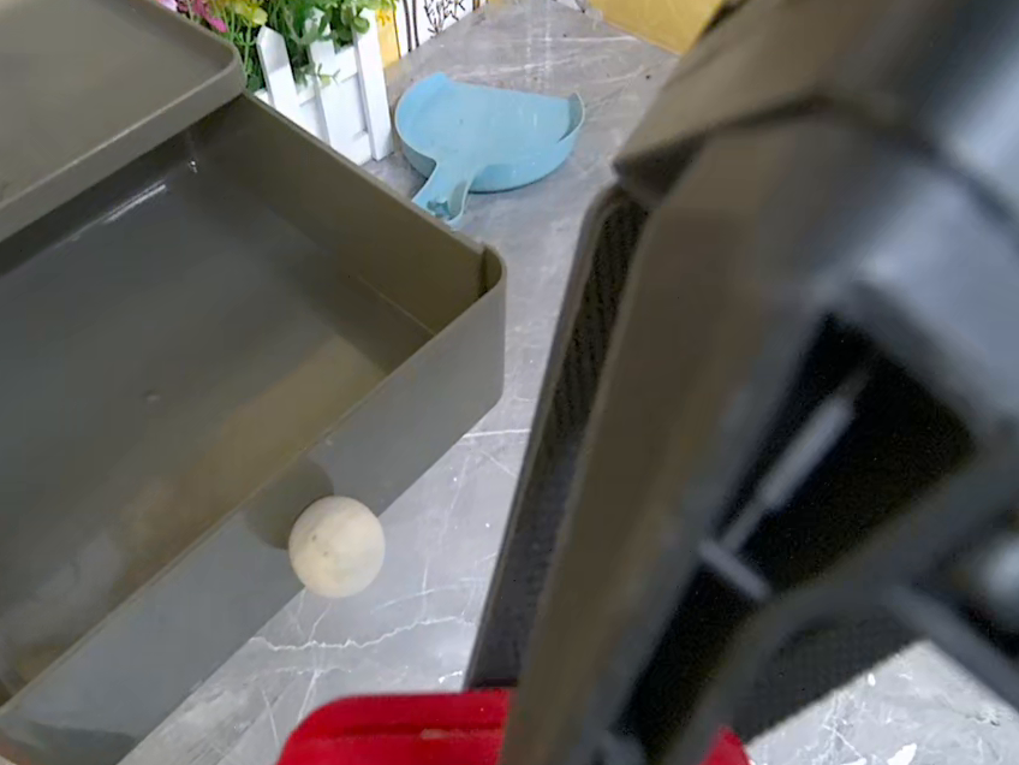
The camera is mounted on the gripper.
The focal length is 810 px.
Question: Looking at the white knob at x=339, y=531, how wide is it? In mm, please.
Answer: 27 millimeters

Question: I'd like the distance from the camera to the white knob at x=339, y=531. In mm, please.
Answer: 235 millimeters

